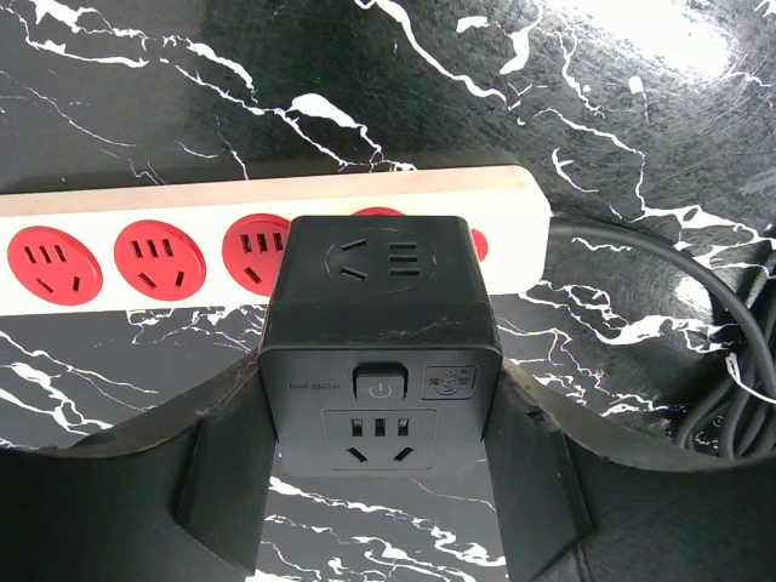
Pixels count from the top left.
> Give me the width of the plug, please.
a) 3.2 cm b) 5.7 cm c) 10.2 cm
b)
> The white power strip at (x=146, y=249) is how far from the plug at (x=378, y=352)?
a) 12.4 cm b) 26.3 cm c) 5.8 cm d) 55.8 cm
a)
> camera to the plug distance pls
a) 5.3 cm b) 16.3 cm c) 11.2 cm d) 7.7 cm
c)
